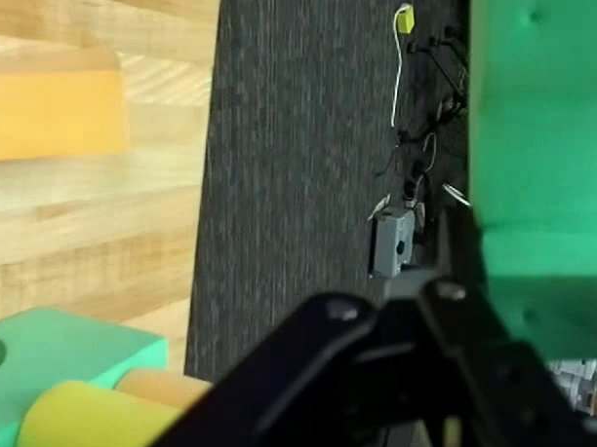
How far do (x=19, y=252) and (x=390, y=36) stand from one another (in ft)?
11.038

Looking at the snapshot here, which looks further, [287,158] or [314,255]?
[314,255]

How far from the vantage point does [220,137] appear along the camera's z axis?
241.4 cm

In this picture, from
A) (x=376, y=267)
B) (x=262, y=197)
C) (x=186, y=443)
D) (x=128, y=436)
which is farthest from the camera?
(x=376, y=267)

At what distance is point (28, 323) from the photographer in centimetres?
36.9

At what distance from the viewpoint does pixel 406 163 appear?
164.96 inches

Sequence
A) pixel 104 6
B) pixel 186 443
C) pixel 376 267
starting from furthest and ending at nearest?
pixel 376 267, pixel 104 6, pixel 186 443

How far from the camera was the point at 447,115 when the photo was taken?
14.947 ft

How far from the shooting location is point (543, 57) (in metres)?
0.132

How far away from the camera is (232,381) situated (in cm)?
10.5

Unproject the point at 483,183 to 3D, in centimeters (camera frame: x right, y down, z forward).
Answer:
(3.9, -0.8, 14.9)

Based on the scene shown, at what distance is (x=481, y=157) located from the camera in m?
0.148

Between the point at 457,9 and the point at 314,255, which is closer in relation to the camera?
the point at 314,255

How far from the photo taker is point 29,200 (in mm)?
370

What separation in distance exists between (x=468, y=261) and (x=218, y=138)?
2.308 metres

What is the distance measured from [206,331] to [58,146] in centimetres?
230.8

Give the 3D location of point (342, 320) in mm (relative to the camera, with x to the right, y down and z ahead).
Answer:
(7, 16, 116)

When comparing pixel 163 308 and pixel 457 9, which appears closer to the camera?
pixel 163 308

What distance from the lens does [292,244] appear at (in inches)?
119.63

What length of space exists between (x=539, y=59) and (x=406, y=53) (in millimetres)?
3814

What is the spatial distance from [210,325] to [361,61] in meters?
1.410

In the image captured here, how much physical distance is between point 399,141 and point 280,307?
1.383 m

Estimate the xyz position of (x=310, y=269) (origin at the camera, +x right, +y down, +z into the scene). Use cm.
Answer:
(6.1, 20.4, 327.1)
